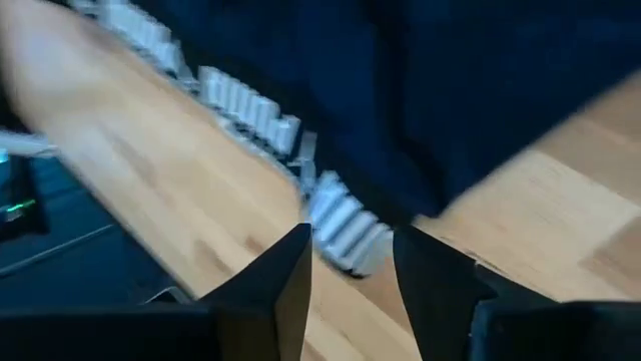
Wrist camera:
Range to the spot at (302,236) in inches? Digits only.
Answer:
4
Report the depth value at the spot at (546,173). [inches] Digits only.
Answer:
5
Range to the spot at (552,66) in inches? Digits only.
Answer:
5
